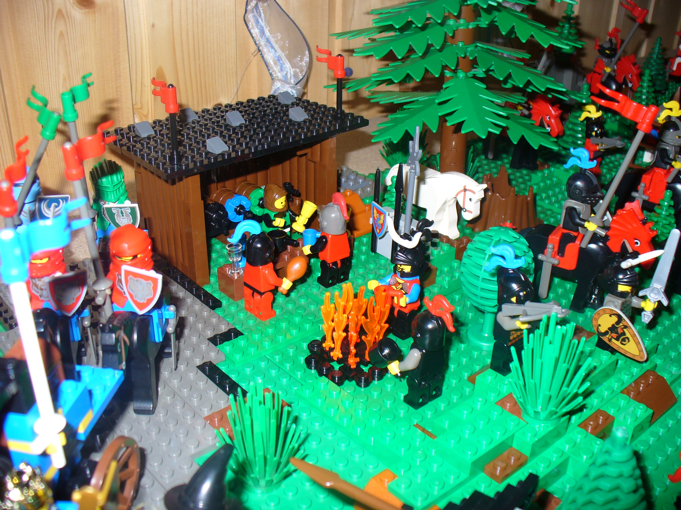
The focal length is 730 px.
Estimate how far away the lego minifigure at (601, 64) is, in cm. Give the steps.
Edges: (615, 27), (612, 89)
Actual size ≈ 5.8 cm
Apparent size = √((615 - 612)² + (89 - 27)²) = 62 px
Depth = focal length × actual size / apparent size = 730 × 5.8 / 62 = 68.3 cm
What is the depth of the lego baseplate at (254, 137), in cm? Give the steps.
Edges: (106, 134), (368, 121)
Actual size ≈ 14.4 cm
Apparent size = √((368 - 106)² + (134 - 121)²) = 262 px
Depth = focal length × actual size / apparent size = 730 × 14.4 / 262 = 40.1 cm
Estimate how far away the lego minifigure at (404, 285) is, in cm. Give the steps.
Edges: (422, 219), (396, 336)
Actual size ≈ 5.5 cm
Apparent size = √((422 - 396)² + (336 - 219)²) = 120 px
Depth = focal length × actual size / apparent size = 730 × 5.5 / 120 = 33.5 cm
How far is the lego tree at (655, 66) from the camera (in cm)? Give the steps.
Edges: (656, 38), (665, 100)
Actual size ≈ 6.4 cm
Apparent size = √((665 - 656)² + (100 - 38)²) = 63 px
Depth = focal length × actual size / apparent size = 730 × 6.4 / 63 = 74.2 cm
